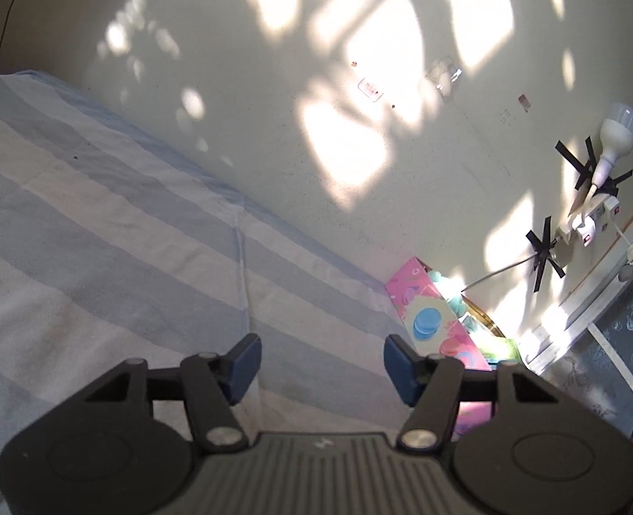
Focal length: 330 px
I need to know which of the power strip at (591, 218) and the sheet at (107, 244) is farther from the camera.
=> The power strip is further.
I need to know which of the surface at (239, 58) and the pink box at (435, 325) is farther from the camera.
=> The pink box at (435, 325) is further.
I need to know which of the sunlit white wall at (373, 111) and the surface at (190, 76) is farther from the camera.
=> The sunlit white wall at (373, 111) is further.
I need to know which of the surface at (119, 139) and the surface at (469, 196) is farther from the camera.
=> The surface at (469, 196) is further.
I need to know which of the surface at (292, 185) and the surface at (243, 402) is farther from the camera.
=> The surface at (292, 185) is further.
Quick one: depth of the surface at (392, 200)?
=> I'd estimate 479 mm.
